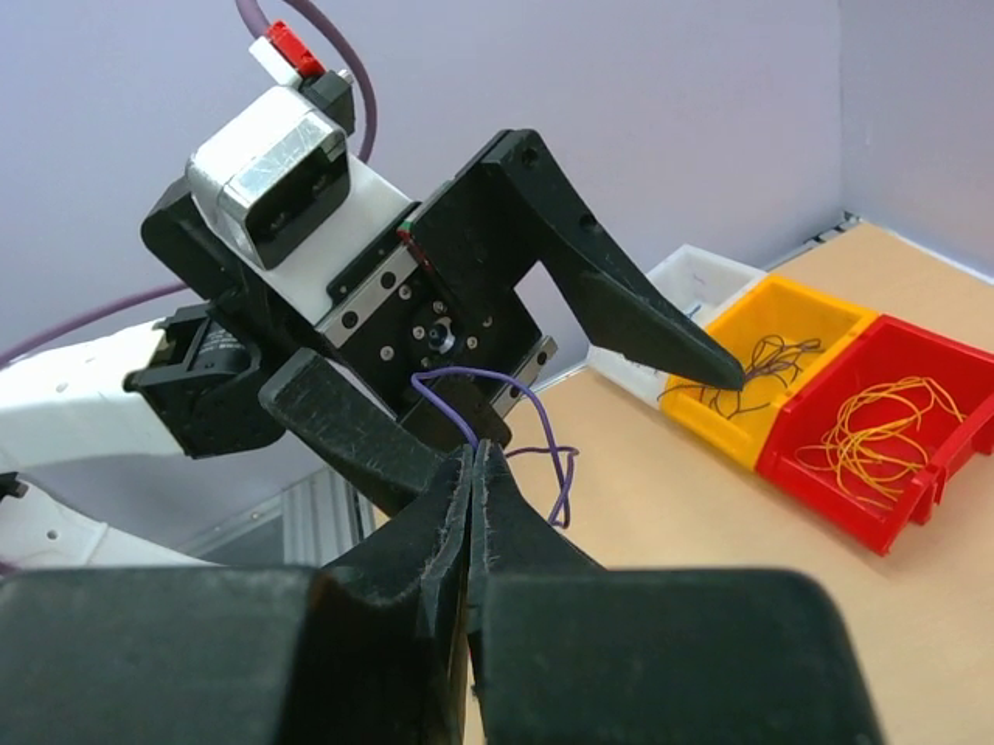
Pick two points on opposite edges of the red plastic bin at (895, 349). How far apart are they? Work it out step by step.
Physical span ≈ 18.2 cm
Edges: (812, 508), (966, 346)
Span in the image = √((966 - 812)² + (508 - 346)²) = 224 px
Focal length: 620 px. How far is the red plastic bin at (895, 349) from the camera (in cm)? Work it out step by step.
Distance = focal length · physical span / span in the image = 620 · 18.2 / 224 = 50.4 cm
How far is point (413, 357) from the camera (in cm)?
22.5
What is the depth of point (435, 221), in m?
0.208
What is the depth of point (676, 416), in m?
0.621
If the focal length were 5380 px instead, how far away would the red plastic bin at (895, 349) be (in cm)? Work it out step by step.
Distance = focal length · physical span / span in the image = 5380 · 18.2 / 224 = 437.1 cm
